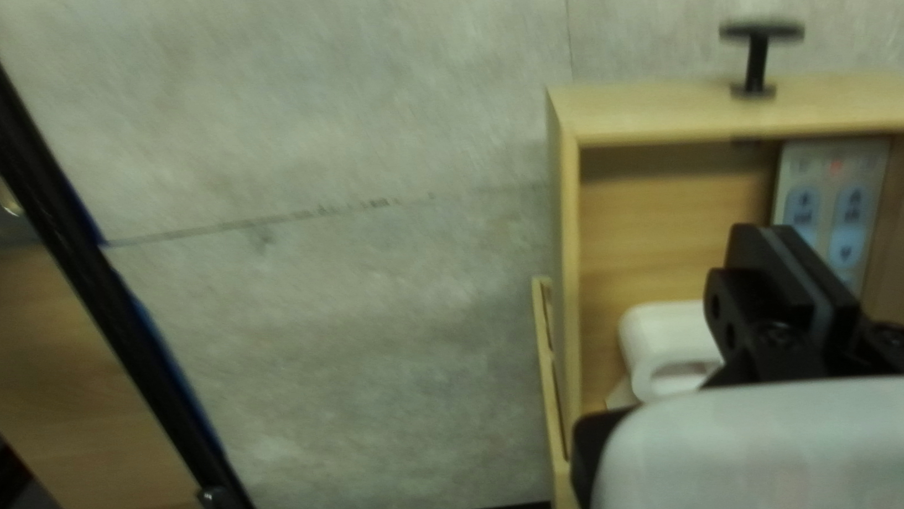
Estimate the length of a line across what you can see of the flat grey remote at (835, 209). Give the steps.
True span ≈ 4.9 cm
Edges: (774, 197), (875, 217)
Span in pixels = √((875 - 774)² + (217 - 197)²) = 103 px
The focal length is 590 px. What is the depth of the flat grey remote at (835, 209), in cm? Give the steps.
Distance from the camera = focal length × true span / span in pixels = 590 × 4.9 / 103 = 28.1 cm
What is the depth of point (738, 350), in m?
0.118
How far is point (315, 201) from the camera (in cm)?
36.8
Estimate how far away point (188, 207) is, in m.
0.365
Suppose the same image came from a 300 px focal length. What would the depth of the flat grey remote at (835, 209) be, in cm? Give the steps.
Distance from the camera = focal length × true span / span in pixels = 300 × 4.9 / 103 = 14.3 cm
